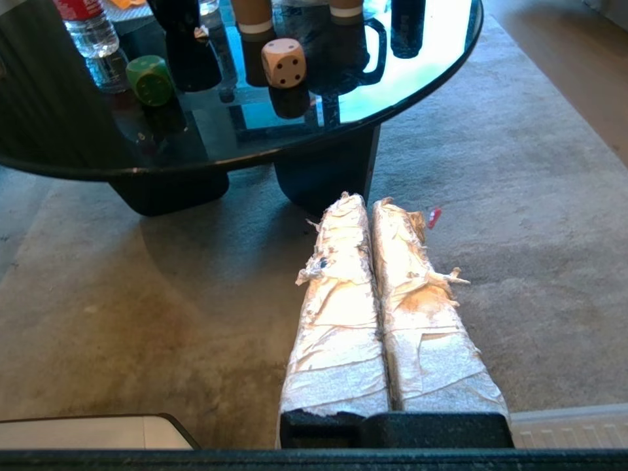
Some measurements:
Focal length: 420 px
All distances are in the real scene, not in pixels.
the spot at (296, 151) ↔ the spot at (286, 27) distance: 337 mm
camera range to the spot at (139, 306): 898 mm
depth of the spot at (136, 233): 1046 mm
lens-to-spot at (296, 151) distance: 500 mm
range the spot at (485, 182) to the spot at (136, 233): 877 mm
